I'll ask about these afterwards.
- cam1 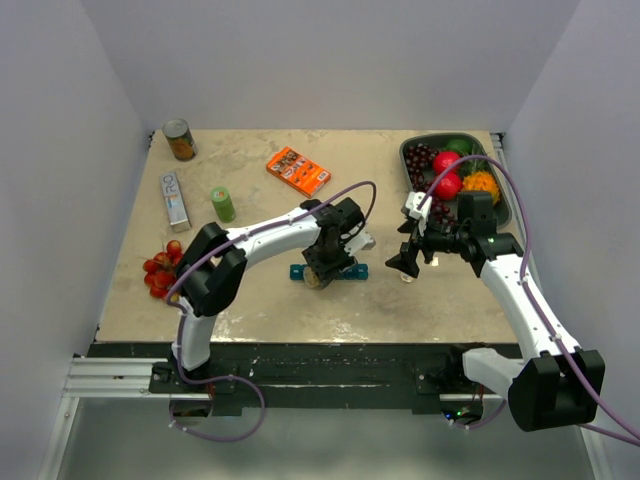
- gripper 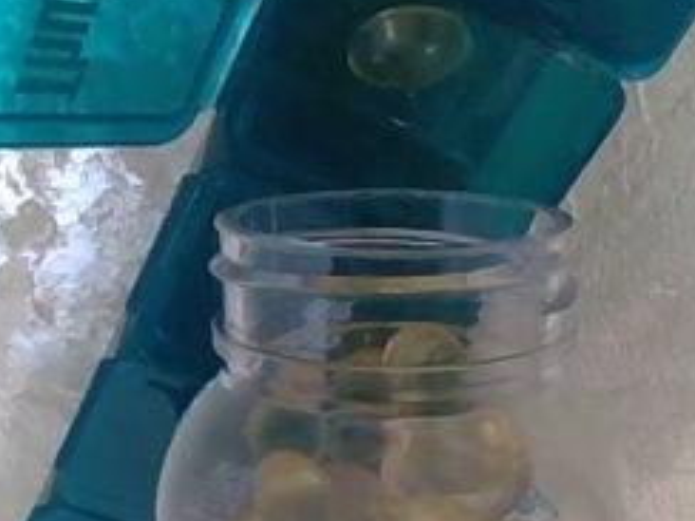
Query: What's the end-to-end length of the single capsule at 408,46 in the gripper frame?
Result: 1.3 cm
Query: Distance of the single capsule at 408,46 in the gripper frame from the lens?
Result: 11.7 cm
